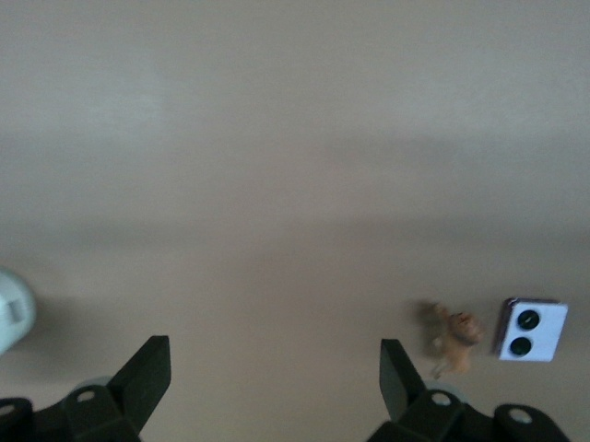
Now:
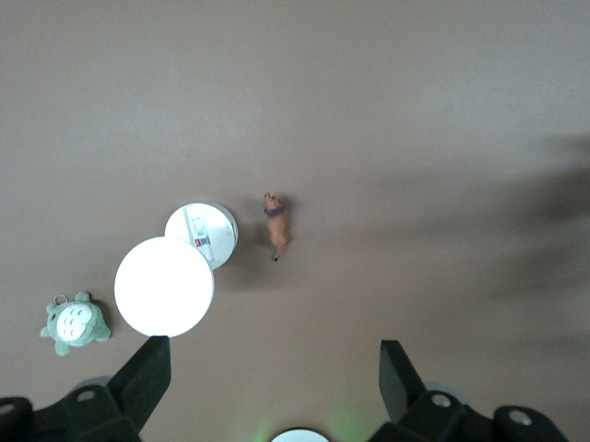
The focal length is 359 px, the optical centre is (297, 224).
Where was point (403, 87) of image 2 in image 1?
[269, 128]
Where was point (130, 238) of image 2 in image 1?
out of view
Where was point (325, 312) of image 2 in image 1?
[165, 413]
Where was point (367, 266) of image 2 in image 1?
[219, 360]
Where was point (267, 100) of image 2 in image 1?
[68, 129]
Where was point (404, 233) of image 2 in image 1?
[269, 323]
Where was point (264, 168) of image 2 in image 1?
[69, 225]
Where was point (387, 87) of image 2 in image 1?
[246, 124]
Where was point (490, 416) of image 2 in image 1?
on the gripper
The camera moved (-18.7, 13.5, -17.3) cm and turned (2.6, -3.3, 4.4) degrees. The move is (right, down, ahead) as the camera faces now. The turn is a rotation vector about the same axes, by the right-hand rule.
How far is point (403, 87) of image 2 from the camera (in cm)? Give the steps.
Match in image 1: (269, 128)
Lens distortion: small
With the camera's turn undone = (269, 128) rotated by (-2.6, 3.3, -4.4) degrees = (283, 147)
Disparity in x = 283 - 403 = -120 px
Pixels from centre = 283 - 297 = -14 px
Depth = (focal length * move right - pixels from centre * move ahead) / disparity = (359 * (-18.7) - (-14) * (-17.3)) / (-120) = (-6713.3 - 242.2) / (-120) = -6955.5 / (-120) = 58.0 cm
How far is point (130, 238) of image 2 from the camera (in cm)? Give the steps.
Match in image 1: out of view, so can't triangulate
Estimated depth: about 63.2 cm
